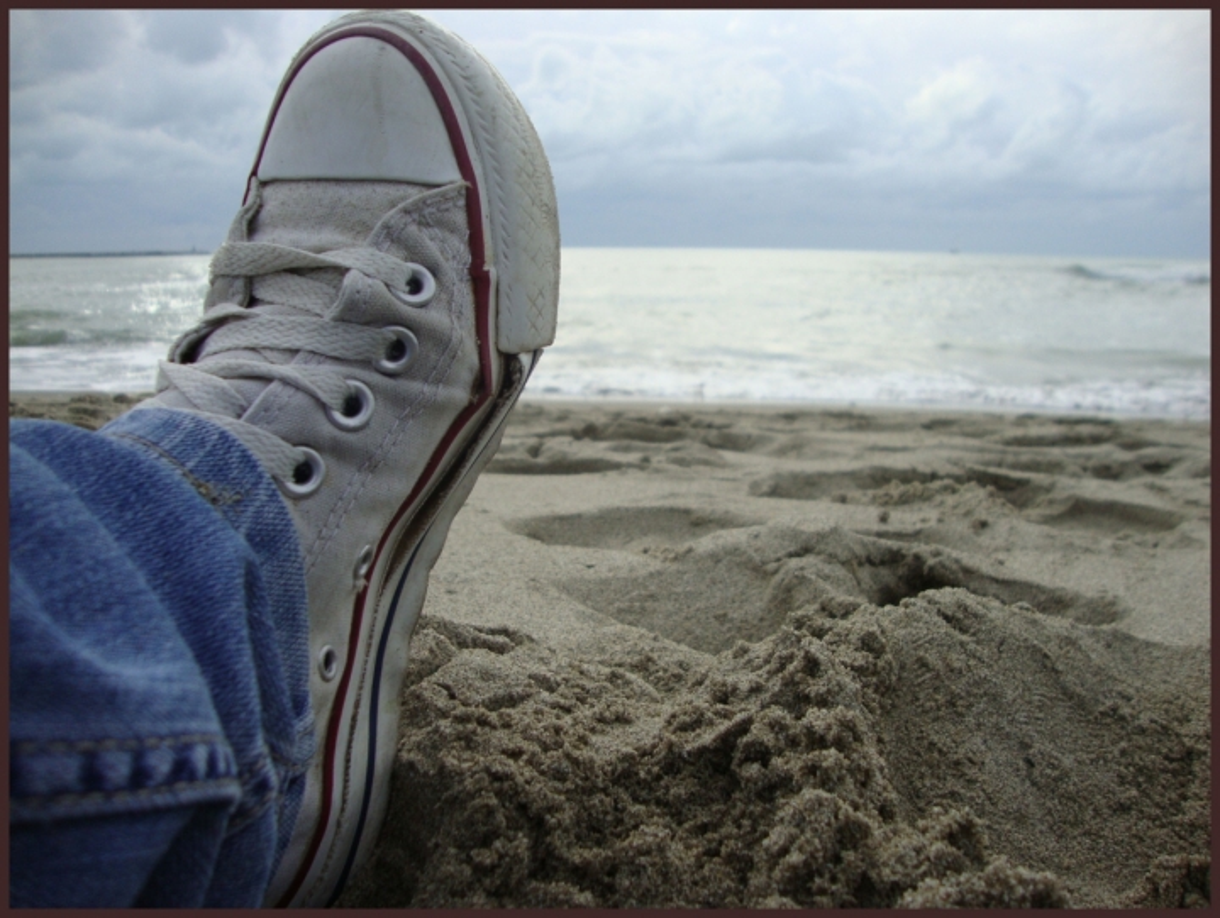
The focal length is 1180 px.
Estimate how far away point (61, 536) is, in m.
0.208
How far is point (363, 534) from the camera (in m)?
0.281
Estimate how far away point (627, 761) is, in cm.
27.3
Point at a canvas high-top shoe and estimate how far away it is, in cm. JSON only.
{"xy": [373, 364], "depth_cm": 30.2}
